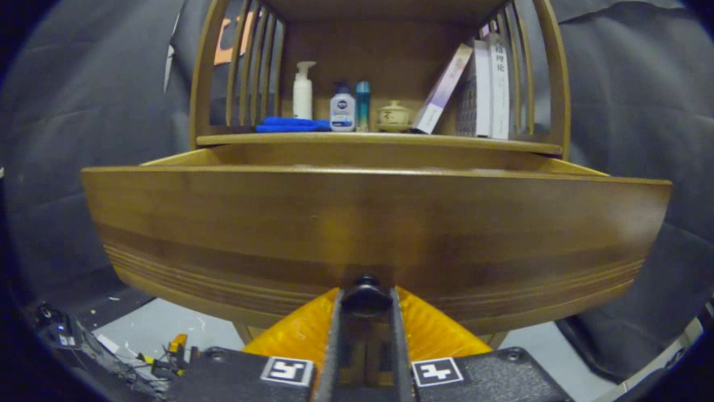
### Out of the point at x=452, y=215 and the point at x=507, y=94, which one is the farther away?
the point at x=507, y=94

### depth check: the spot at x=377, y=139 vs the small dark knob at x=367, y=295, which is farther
the spot at x=377, y=139

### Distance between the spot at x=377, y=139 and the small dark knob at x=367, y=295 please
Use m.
0.230 m

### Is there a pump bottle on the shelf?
Yes, a white pump bottle stands on the left side of the shelf.

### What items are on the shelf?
The shelf holds a white pump bottle, a blue cloth-like item, a white and blue bottle, a teal bottle, a small lidded pot, and some books or boxes.

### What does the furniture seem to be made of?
Brown wood

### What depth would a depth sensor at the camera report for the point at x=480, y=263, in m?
0.146 m

